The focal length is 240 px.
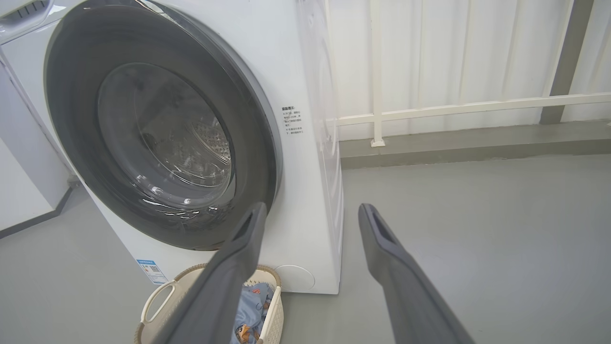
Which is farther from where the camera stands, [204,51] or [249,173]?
[249,173]

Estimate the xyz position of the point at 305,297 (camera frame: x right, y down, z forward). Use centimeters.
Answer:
(0.5, 29.0, 63.6)

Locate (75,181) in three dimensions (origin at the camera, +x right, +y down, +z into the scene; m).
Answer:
(-1.692, -0.067, 1.698)

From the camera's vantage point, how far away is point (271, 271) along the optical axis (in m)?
0.556

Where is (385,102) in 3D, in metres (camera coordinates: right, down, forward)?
(0.426, -0.457, 1.217)

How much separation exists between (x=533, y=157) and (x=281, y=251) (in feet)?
4.067

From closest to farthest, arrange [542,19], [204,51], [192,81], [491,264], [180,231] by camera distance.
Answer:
1. [204,51]
2. [192,81]
3. [180,231]
4. [491,264]
5. [542,19]

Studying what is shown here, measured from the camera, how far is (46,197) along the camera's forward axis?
1354 millimetres

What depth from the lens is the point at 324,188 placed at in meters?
0.458

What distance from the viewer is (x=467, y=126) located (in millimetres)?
1264

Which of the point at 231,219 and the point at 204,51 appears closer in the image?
the point at 204,51

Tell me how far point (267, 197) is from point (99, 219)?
1.352 meters

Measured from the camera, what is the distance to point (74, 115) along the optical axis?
1.464 ft

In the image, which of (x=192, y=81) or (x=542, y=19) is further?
(x=542, y=19)

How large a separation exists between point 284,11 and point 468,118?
1312mm

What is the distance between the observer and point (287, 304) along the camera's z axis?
628 millimetres

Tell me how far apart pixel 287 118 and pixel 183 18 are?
18.9 cm

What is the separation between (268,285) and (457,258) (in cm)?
53.2

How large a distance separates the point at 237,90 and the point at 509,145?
1.251 metres

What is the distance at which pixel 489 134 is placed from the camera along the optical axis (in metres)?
1.174

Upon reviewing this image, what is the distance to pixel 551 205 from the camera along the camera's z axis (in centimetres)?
76.3

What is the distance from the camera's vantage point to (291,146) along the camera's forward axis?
16.27 inches

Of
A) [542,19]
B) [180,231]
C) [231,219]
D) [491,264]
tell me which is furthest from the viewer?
[542,19]
